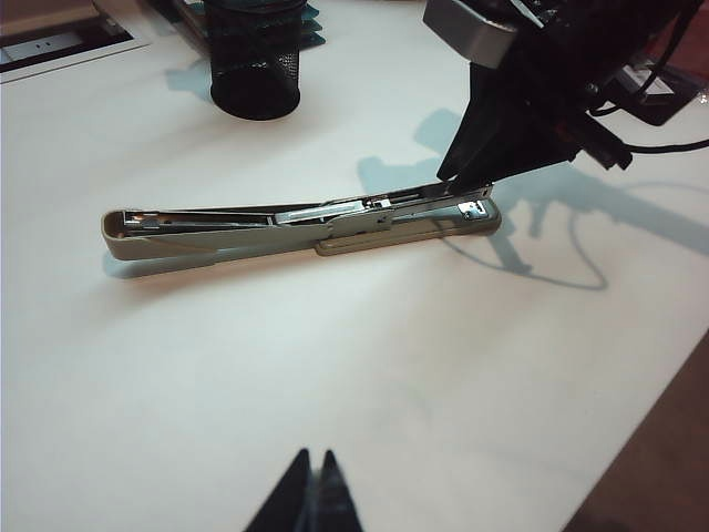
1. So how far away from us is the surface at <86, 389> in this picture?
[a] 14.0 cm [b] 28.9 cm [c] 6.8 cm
[b]
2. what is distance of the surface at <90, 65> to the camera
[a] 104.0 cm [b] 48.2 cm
[b]
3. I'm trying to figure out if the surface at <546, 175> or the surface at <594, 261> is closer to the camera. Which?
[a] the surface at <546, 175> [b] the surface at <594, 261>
[b]
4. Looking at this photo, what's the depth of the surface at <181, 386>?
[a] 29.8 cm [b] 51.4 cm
[a]
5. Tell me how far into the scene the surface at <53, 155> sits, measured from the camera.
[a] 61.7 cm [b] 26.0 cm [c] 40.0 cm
[c]
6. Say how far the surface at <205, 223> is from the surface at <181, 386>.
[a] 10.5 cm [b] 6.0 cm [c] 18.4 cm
[a]
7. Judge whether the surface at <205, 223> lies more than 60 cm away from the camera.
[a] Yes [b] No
[b]
